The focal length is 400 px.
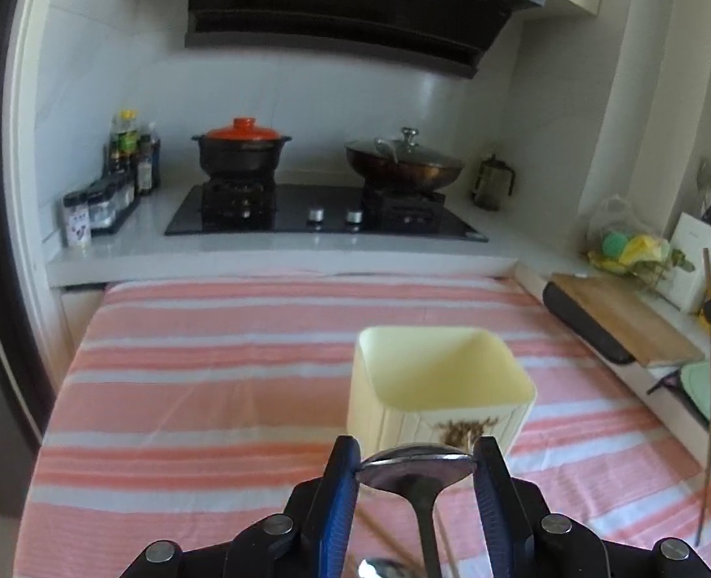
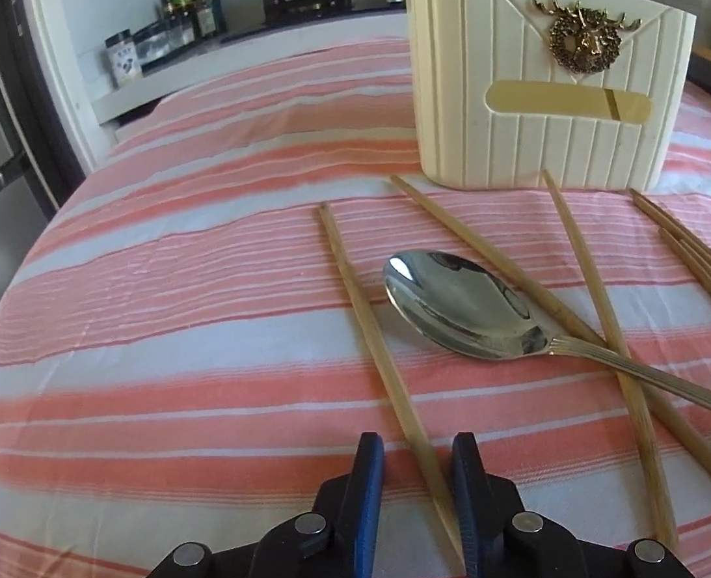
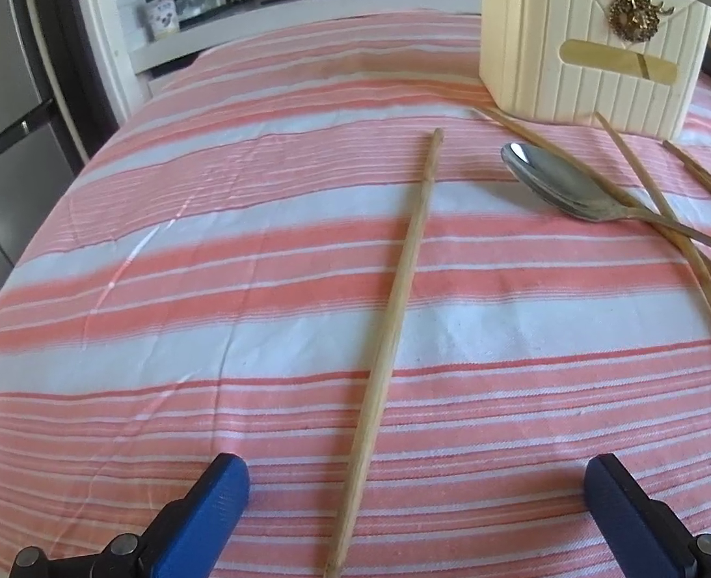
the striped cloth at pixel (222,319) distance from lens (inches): 5.9
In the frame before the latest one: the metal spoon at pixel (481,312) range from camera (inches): 5.4
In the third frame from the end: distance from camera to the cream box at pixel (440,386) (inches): 17.4
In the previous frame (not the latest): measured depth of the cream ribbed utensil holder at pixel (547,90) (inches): 6.6
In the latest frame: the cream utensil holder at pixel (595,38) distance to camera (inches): 7.4
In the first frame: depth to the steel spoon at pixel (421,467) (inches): 4.2
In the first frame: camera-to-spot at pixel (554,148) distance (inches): 40.8
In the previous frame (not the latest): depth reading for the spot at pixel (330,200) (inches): 8.9
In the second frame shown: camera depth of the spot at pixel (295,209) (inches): 8.9
